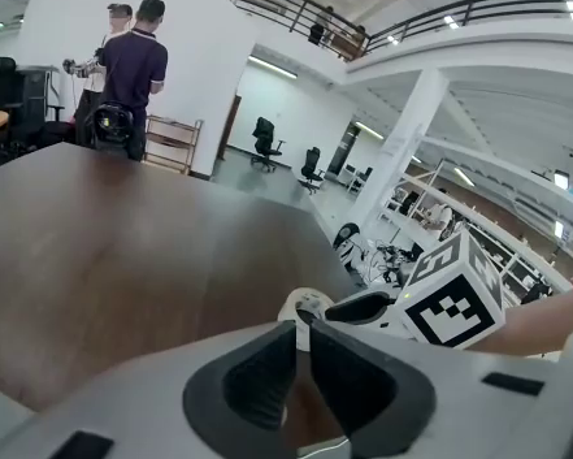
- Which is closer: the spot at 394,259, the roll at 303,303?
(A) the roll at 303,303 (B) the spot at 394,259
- A
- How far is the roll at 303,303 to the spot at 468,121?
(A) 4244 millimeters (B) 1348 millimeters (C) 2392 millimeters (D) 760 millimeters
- A
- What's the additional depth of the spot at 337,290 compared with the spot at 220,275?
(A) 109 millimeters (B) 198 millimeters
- A
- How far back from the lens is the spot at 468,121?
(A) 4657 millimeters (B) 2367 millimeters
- B
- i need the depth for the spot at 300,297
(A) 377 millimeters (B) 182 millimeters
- A
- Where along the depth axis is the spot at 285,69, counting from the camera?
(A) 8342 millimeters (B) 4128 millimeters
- B
